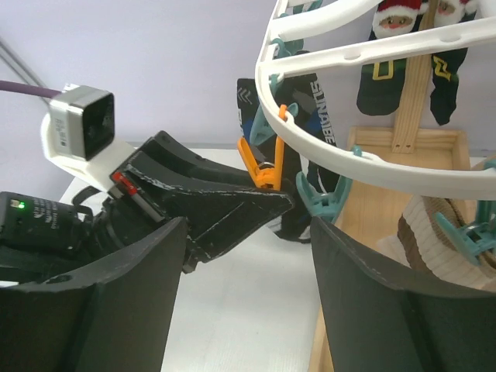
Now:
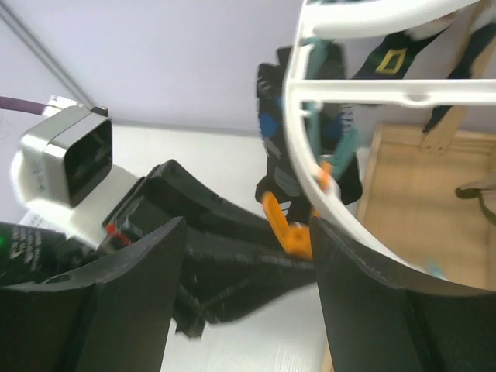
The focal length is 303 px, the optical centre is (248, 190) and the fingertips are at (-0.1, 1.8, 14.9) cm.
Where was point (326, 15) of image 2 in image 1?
[285, 25]
